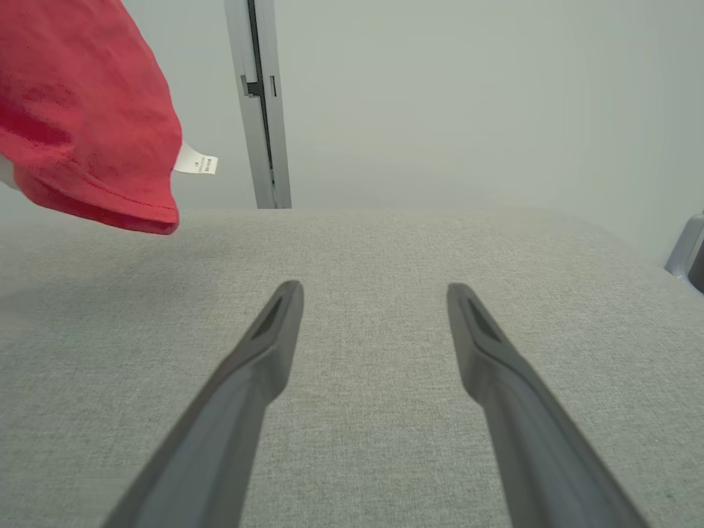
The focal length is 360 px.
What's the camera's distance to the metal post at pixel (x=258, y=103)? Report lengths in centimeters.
68.8 centimeters
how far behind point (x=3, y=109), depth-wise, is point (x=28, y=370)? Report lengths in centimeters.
5.8 centimeters
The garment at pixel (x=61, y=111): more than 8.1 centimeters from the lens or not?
Yes
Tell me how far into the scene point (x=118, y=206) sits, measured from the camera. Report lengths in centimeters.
22.7 centimeters
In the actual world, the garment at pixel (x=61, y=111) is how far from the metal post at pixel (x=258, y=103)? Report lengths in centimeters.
54.3 centimeters
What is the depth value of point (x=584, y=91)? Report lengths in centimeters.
68.1 centimeters
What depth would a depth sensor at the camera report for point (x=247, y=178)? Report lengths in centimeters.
76.2 centimeters
